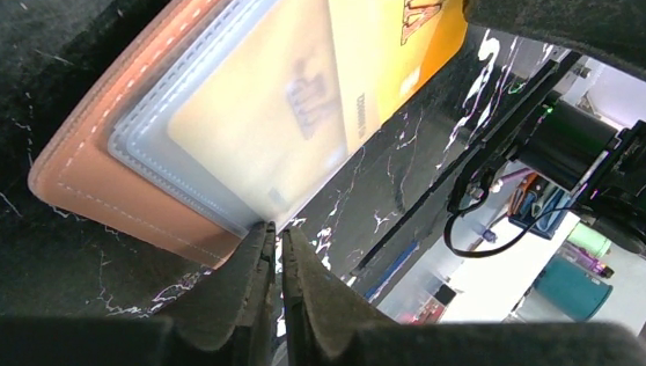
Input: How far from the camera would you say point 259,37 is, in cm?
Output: 9.0 cm
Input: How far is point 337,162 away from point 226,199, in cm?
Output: 4.7 cm
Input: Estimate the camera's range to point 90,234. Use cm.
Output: 9.9 cm
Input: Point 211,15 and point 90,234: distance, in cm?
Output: 5.2 cm
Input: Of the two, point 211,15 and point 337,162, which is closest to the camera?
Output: point 211,15
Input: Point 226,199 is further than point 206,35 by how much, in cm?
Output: 3.8 cm
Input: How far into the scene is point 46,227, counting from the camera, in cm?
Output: 8.8 cm
